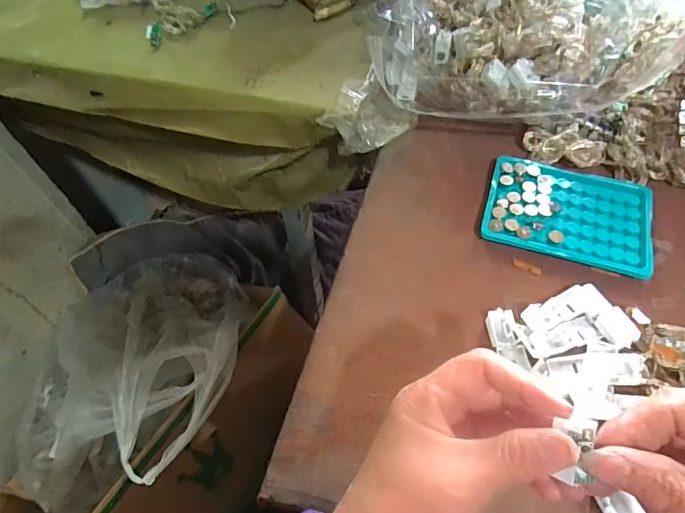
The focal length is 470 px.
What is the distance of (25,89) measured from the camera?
549 millimetres

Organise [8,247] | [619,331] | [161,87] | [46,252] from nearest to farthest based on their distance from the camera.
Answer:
[619,331] < [161,87] < [8,247] < [46,252]

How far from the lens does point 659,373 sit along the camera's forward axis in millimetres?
325

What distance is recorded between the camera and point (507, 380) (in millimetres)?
211

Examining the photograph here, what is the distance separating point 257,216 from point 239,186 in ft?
1.03

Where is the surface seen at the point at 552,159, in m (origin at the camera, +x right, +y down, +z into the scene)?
(0.194, -0.090, 0.433)

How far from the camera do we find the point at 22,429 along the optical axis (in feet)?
2.18

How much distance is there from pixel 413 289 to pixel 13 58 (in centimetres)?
52.2

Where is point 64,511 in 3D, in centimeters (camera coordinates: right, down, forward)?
(-36.0, 33.0, 60.5)

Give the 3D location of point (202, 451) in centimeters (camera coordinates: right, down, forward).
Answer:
(-16.7, 23.3, 56.0)

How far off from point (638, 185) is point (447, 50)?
8.46 inches

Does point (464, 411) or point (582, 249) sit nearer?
point (464, 411)

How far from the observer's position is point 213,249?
827 mm

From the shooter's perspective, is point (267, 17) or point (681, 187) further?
point (267, 17)

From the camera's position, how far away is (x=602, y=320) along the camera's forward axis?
336 mm

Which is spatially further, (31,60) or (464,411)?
(31,60)

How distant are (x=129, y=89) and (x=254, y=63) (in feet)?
0.45

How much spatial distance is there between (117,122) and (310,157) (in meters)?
0.26

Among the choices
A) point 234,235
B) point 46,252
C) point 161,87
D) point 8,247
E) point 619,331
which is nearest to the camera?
point 619,331

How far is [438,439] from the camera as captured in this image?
0.21 metres

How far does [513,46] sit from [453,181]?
0.13 metres

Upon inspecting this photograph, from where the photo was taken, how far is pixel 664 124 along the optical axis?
41.4 centimetres

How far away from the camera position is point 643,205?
1.309 ft
